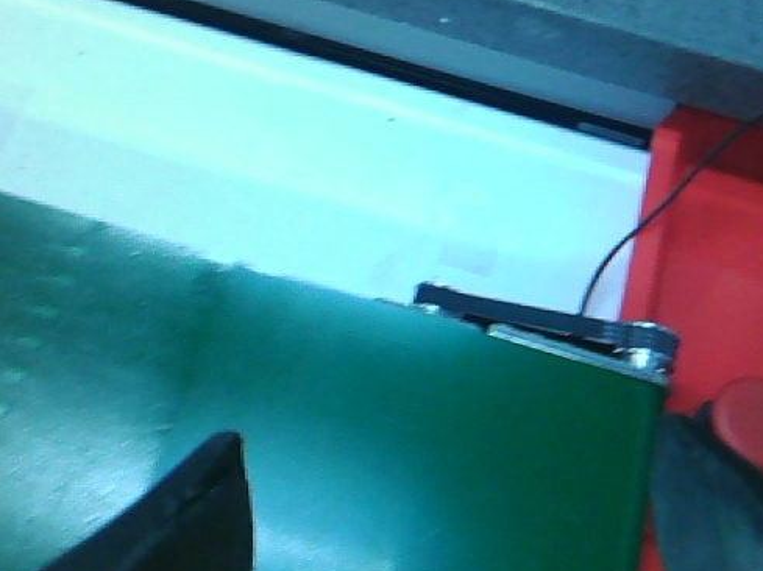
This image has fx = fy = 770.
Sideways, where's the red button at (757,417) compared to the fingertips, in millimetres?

121mm to the right.

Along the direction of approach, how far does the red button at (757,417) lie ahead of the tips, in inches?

7in.

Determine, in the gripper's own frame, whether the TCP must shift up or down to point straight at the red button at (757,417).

Down.

